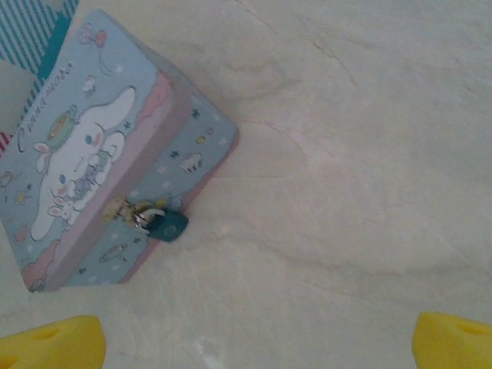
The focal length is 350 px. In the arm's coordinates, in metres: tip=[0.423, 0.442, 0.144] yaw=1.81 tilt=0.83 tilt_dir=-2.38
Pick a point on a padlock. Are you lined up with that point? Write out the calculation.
Padlock: at (167, 225)
Where the gripper would land if lowered vertically: (360, 305)
Offset right in the image ≈ -0.129 m
Offset up in the image ≈ 0.055 m
Image right, in the arm's axes = (cos(yaw), sin(yaw)) = (cos(1.81), sin(1.81)) = (-0.237, 0.972)
Image up, in the arm's axes = (-sin(yaw), cos(yaw)) = (-0.972, -0.237)
Move = offset right * image right + offset up * image up = -0.129 * (-0.237, 0.972) + 0.055 * (-0.972, -0.237) = (-0.023, -0.138) m
Goal = tip + move = (0.423, 0.442) + (-0.023, -0.138) = (0.400, 0.304) m
Distance to move = sqrt((-0.023)^2 + (-0.138)^2) = 0.140 m
Lined up (within 0.02 m)? 0.140 >= 0.02, so no
